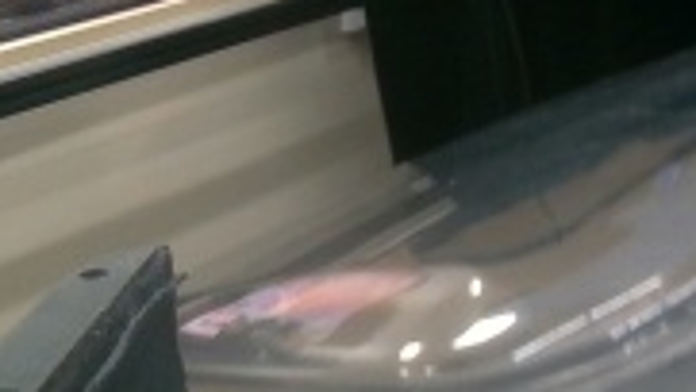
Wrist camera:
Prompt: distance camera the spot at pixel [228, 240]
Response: 164 centimetres from the camera.

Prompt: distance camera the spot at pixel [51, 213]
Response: 140 centimetres from the camera.

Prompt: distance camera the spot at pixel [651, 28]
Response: 143 centimetres from the camera.

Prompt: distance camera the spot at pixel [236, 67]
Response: 159 centimetres from the camera.

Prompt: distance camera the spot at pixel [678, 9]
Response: 138 centimetres from the camera.

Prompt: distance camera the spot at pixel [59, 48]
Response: 134 centimetres from the camera.

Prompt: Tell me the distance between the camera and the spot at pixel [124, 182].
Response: Looks like 148 centimetres.

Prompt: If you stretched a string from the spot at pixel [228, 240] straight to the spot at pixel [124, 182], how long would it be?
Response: About 25 centimetres apart.

